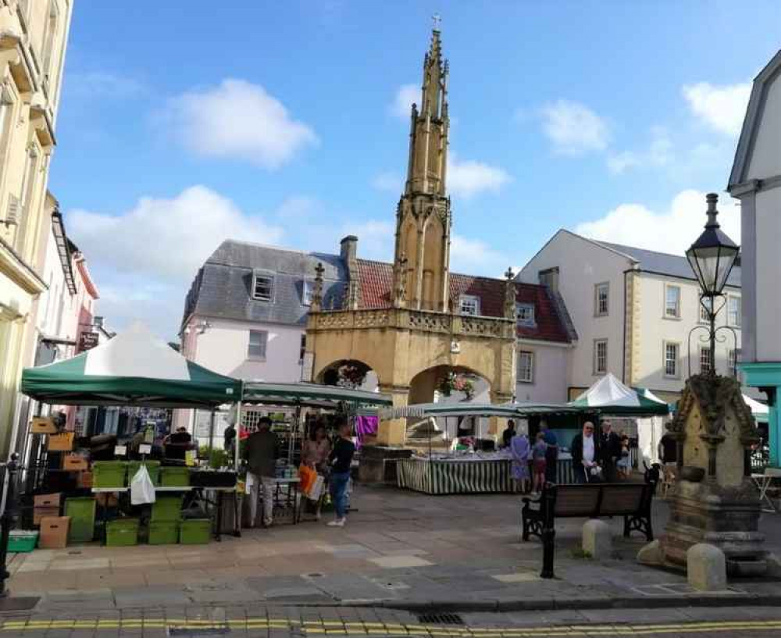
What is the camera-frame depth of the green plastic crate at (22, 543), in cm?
892.2
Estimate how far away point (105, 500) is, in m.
10.461
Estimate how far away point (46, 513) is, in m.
9.617
